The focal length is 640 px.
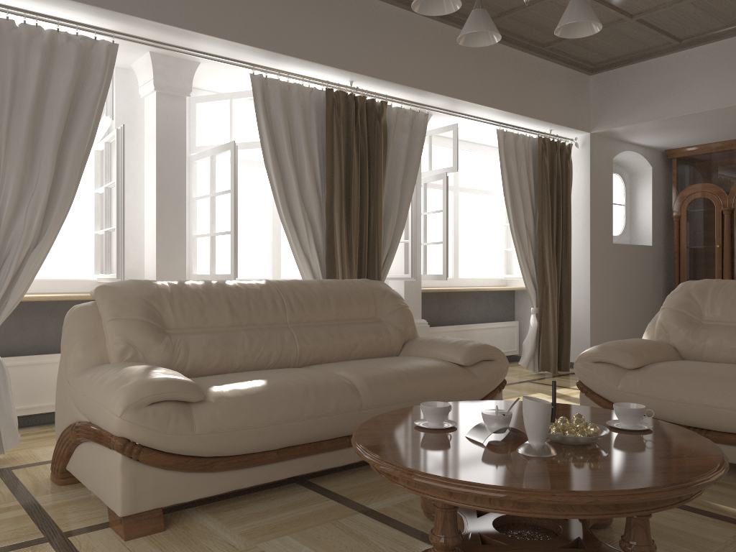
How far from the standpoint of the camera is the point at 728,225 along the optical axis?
6523 millimetres

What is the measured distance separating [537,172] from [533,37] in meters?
1.22

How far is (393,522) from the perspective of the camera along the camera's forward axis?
7.76 feet

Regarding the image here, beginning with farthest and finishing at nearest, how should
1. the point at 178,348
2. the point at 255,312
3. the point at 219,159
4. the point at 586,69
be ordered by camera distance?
1. the point at 586,69
2. the point at 219,159
3. the point at 255,312
4. the point at 178,348

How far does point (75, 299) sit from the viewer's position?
3828 mm

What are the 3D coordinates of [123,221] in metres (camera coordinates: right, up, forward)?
(-1.41, 0.32, 3.68)

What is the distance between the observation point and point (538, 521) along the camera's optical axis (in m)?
2.21

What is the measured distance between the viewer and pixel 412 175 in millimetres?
4905

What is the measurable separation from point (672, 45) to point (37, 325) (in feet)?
17.6

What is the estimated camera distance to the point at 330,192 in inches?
171

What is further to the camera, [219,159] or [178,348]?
[219,159]

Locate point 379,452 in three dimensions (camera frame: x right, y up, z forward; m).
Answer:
(0.03, -0.52, 1.89)

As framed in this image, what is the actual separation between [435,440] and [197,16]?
2818 mm

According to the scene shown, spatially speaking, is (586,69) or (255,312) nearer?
(255,312)

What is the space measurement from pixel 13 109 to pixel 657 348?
355 centimetres

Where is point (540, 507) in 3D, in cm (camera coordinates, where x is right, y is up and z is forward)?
(43, -58, 160)

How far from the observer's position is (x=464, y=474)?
1679mm

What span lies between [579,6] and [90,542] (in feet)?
8.31

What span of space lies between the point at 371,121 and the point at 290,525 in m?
3.05

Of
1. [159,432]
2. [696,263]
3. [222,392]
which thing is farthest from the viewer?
[696,263]

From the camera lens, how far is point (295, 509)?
250 centimetres

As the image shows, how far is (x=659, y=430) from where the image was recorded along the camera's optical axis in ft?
7.07

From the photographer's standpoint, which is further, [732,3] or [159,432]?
[732,3]
